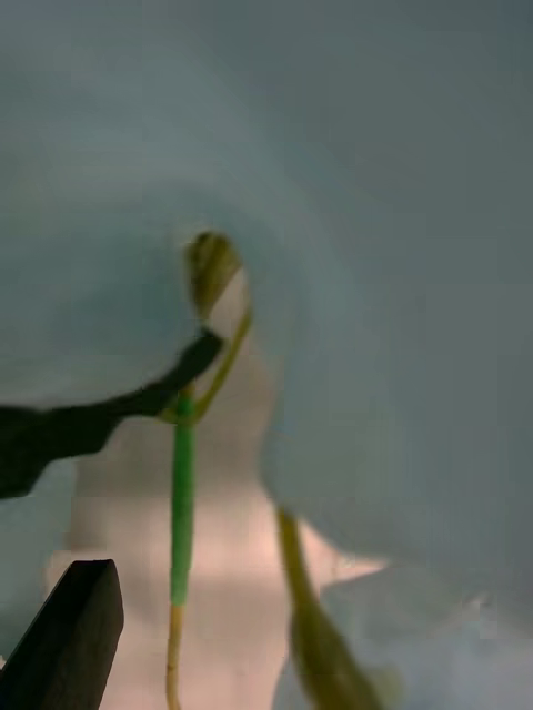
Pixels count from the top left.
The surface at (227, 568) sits 11.8 centimetres from the camera.
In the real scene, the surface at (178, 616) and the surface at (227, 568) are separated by 2.1 centimetres, point to point.
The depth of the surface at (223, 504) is 11.2 centimetres.
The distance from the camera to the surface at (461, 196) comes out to 9.4 centimetres.
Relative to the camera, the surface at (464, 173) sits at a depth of 9.3 centimetres.
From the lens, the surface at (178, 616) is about 12.1 centimetres away.
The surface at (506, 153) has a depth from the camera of 9.2 centimetres.
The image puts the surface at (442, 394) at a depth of 10.7 centimetres.
